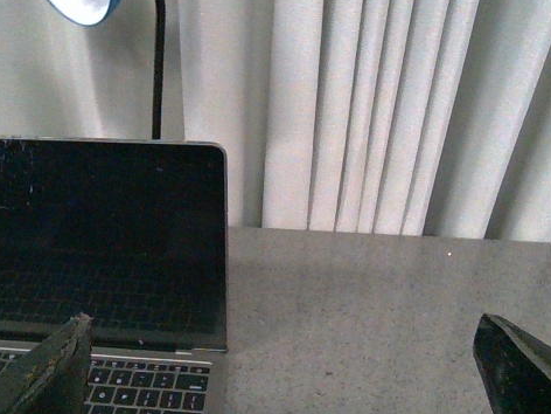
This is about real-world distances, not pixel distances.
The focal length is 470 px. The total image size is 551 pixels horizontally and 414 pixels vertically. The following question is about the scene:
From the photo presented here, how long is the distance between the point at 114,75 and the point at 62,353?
20.17 inches

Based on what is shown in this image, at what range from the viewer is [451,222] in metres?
0.647

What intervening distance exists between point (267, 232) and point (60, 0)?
0.361 meters

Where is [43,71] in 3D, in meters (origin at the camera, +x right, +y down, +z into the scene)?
(-0.292, -0.170, 0.568)

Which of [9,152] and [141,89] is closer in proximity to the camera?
[9,152]

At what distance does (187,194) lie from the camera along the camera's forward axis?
12.79 inches

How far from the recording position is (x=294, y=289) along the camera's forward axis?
521 mm

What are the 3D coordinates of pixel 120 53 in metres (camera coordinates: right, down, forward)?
(-0.178, -0.177, 0.527)

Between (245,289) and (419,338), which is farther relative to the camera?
(245,289)

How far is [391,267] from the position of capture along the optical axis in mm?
569

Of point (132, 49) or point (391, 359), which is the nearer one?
point (391, 359)

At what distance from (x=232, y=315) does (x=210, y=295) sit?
109 millimetres

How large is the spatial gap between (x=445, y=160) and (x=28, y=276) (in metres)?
0.504

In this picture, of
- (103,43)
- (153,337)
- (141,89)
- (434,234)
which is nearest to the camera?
(153,337)

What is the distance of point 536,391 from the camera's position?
8.4cm

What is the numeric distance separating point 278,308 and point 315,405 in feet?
0.408

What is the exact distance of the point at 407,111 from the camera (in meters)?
0.547

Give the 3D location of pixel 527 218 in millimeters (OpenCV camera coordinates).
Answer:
(329, 15, 633)

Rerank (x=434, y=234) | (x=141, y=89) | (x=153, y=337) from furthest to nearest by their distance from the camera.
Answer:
(x=434, y=234)
(x=141, y=89)
(x=153, y=337)

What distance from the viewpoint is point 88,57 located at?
51.0 cm

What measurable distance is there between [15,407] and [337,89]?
0.503m

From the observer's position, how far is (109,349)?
0.419 meters

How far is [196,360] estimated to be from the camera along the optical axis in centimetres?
41.2
